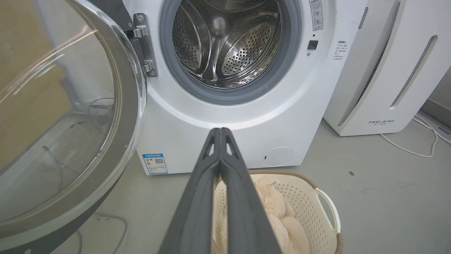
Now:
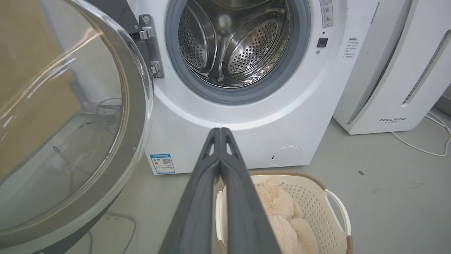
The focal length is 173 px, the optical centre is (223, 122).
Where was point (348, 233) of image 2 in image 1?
[338, 231]
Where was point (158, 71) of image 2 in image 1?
[152, 69]
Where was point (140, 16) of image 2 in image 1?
[134, 14]
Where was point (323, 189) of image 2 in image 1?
[314, 188]
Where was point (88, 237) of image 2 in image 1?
[77, 238]
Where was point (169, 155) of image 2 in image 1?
[162, 155]
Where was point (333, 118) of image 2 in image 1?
[324, 119]
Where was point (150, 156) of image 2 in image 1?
[143, 155]
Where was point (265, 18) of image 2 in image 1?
[258, 21]
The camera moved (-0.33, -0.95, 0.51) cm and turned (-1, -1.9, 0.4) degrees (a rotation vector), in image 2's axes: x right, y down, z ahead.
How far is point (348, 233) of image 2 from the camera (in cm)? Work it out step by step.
Same point in image 1: (338, 231)
Lens distortion: too large to triangulate
Estimated depth ≈ 36.0 cm
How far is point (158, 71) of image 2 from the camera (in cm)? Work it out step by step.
Same point in image 1: (152, 69)
Lens distortion: small
Corrected for the turn = (152, 69) rotated by (1, 1.9, -0.4) degrees = (158, 67)
Shift in y = 67 - 71 = -4 px, too small to triangulate
Estimated depth ≈ 42.9 cm
